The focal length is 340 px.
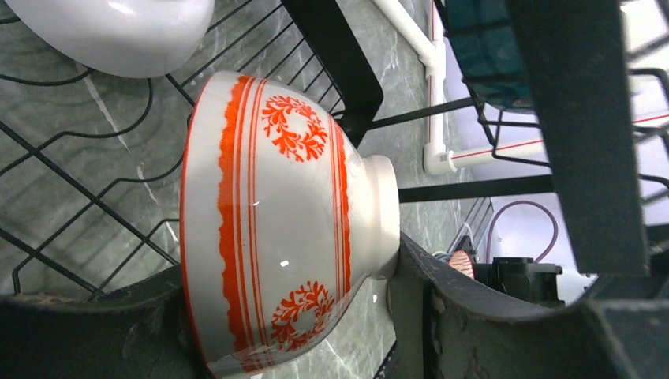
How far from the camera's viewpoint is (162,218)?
0.237m

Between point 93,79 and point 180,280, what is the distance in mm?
196

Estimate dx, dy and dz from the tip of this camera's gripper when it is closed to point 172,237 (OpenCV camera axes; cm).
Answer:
(-10.9, 1.5, 9.2)

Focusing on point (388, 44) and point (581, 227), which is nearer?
point (581, 227)

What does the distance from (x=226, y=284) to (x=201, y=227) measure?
0.015 metres

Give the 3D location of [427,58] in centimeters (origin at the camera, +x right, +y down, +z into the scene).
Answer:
(15.8, -22.6, 57.3)

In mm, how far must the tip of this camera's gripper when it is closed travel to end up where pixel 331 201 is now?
56

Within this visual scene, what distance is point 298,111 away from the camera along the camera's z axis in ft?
0.337

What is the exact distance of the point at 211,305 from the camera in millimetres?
81

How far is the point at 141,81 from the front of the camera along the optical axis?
0.235 m

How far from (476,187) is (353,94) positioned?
21.8cm

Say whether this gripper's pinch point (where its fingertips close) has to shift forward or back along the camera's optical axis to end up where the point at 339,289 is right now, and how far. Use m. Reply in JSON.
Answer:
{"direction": "back", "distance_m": 0.050}

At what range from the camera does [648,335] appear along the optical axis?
0.104 ft

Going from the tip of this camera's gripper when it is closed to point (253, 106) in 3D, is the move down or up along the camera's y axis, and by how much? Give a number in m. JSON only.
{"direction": "up", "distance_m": 0.041}

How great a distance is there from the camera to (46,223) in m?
0.189

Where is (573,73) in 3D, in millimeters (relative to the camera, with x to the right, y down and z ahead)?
(52, -26, 73)

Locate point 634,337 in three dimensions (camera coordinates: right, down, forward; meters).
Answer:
(0.028, 0.014, 0.032)

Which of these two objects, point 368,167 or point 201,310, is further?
point 368,167

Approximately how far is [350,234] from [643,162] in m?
0.716

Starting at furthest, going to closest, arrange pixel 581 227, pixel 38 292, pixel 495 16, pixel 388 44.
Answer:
pixel 388 44, pixel 38 292, pixel 495 16, pixel 581 227

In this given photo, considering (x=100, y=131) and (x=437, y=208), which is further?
(x=437, y=208)

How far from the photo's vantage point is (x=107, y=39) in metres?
0.173

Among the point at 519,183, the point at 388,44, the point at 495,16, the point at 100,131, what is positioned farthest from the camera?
the point at 388,44

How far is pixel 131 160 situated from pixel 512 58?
0.745 ft

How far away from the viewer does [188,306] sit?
0.253 feet

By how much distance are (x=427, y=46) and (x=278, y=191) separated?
55.2cm

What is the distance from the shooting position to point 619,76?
7.0 centimetres
